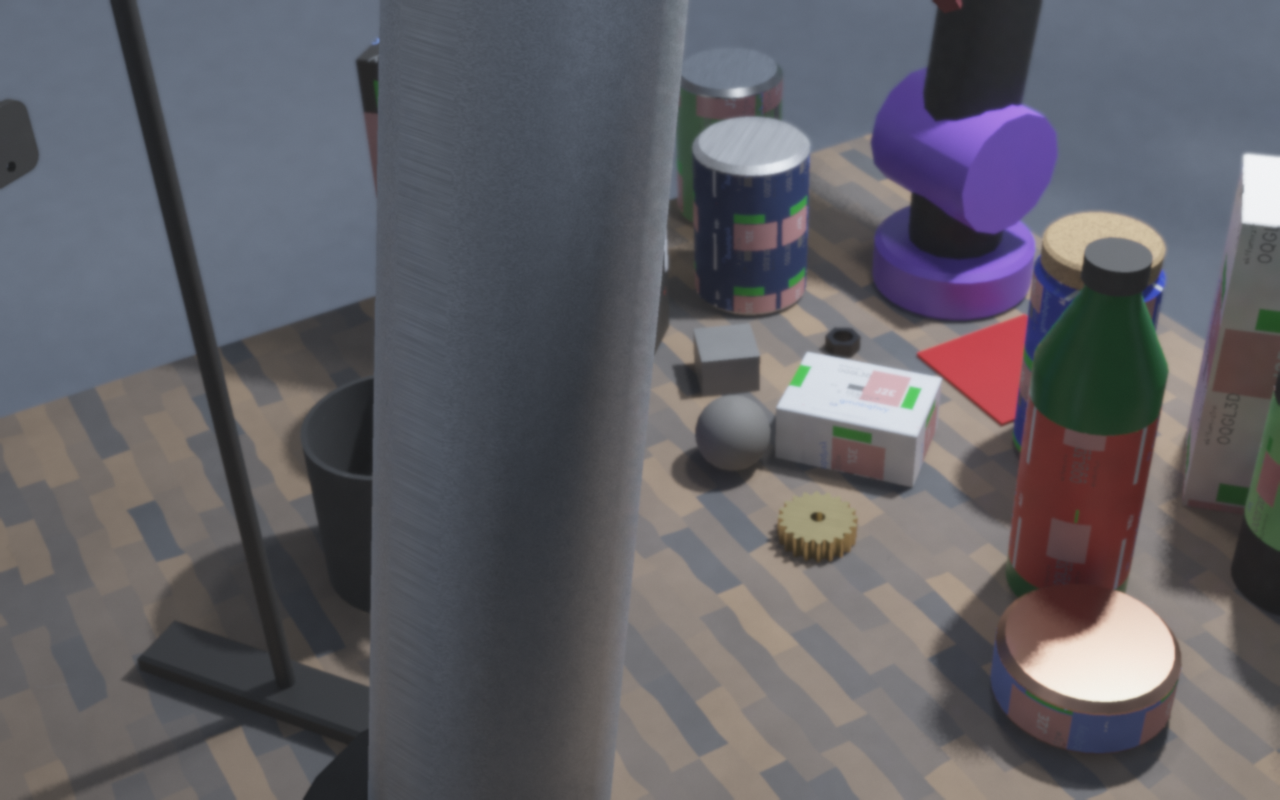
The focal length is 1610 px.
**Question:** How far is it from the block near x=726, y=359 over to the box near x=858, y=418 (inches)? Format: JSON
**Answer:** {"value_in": 4.1}

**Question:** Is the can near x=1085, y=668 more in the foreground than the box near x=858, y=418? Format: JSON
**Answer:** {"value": true}

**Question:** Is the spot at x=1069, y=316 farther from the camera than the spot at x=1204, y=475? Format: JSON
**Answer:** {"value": false}

